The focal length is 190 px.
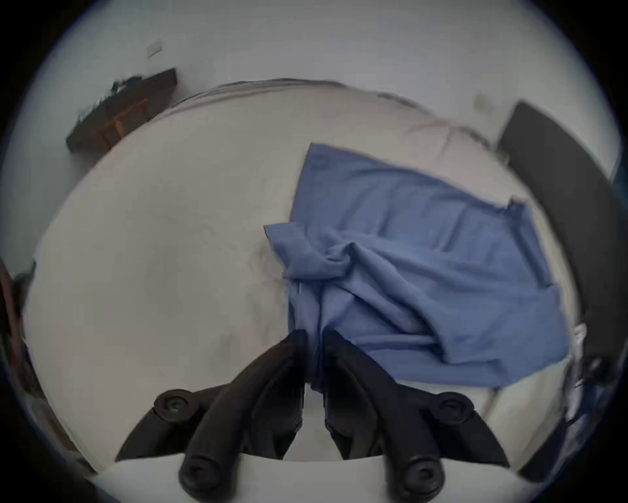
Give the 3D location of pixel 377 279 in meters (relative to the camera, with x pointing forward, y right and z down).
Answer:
(0.165, 0.059, 0.025)

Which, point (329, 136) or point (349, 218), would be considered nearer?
point (349, 218)

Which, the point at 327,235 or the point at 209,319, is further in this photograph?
the point at 327,235

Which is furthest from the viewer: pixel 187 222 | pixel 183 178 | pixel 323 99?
pixel 323 99

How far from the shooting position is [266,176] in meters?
0.234

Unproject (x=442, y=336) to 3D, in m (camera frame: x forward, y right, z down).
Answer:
(0.139, 0.123, 0.081)

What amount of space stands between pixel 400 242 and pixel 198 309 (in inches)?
8.37

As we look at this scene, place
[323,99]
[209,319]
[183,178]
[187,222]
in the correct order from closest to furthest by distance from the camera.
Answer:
1. [209,319]
2. [187,222]
3. [183,178]
4. [323,99]

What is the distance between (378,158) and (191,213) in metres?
0.309

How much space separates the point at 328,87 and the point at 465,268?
1.066 meters

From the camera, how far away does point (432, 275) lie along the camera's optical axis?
17.7 cm

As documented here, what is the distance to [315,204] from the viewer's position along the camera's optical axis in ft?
0.690

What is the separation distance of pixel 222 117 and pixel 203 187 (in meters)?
0.336

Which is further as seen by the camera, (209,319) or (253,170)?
(253,170)

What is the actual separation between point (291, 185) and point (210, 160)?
156 mm

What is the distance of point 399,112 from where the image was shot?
62.0cm

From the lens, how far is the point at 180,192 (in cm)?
20.6

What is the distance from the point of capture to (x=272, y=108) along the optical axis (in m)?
0.424

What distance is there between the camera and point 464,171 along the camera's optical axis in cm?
37.7

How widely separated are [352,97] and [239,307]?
0.926 meters

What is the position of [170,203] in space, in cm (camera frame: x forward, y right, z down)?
(19.3, -19.1, -6.4)

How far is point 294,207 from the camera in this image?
20.5 cm

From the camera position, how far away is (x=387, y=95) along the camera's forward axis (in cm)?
70.3
